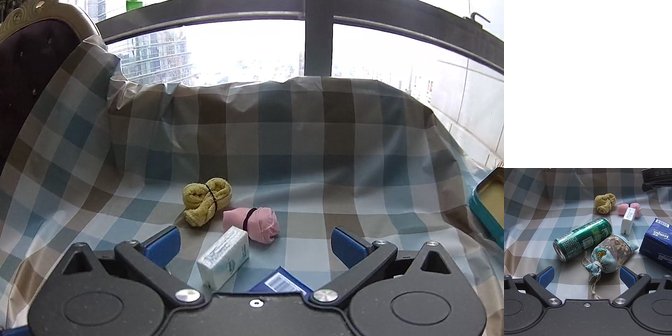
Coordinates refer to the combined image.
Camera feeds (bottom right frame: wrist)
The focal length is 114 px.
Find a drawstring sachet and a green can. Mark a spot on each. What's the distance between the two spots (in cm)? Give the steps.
Drawstring sachet: at (611, 255), depth ≈ 21.1 cm
Green can: at (582, 240), depth ≈ 24.8 cm
Offset in the image plane ≈ 6.2 cm
Depth offset = 24.8 - 21.1 = 3.7 cm
Distance = √(offset in the image plane² + depth offset²) = √(6.2² + 3.7²) = 7.2 cm
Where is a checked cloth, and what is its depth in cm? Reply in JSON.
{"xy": [526, 218], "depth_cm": 42.4}
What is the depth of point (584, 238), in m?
0.249
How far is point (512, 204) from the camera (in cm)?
38.3
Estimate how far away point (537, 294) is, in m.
0.065
